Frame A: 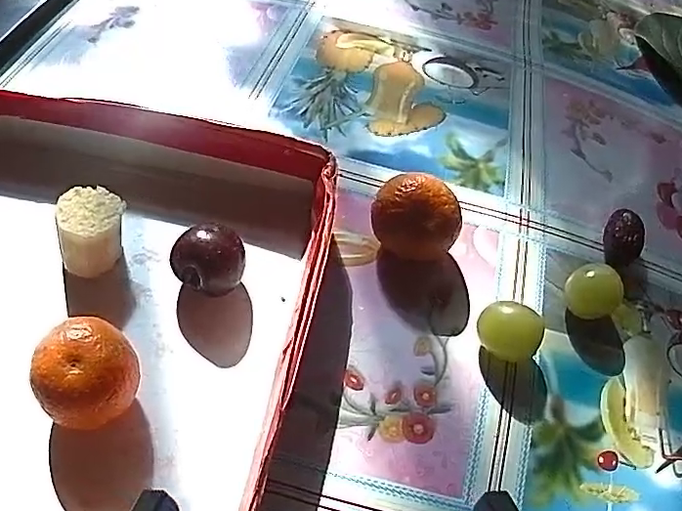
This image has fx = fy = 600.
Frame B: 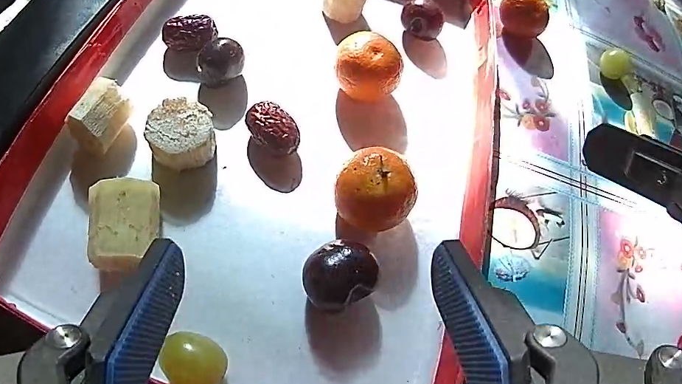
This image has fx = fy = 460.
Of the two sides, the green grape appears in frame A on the right.
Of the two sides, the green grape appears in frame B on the left.
